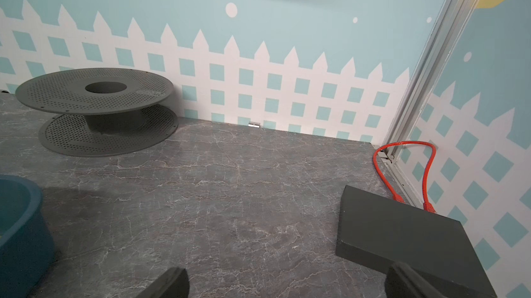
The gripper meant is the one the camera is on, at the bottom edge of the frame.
Taken left-right from the claw, the grey spool at (112, 121) is located 11.6 inches to the left.
Along the gripper's pointing direction, the grey spool at (112, 121) lies ahead of the fingertips by 11.1 inches.
